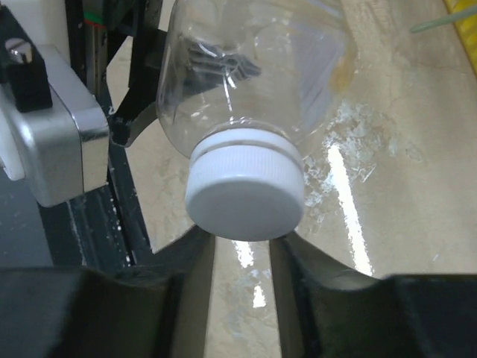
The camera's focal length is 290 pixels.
Question: Do you know how wide the white bottle cap at (246, 198) is? No need to be exact. Tell me briefly.
Answer: roughly 0.04m

Question: How far away from the viewer does the white bottle cap at (246, 198) sit? No need to be exact. Tell me briefly.
Answer: Depth: 0.09m.

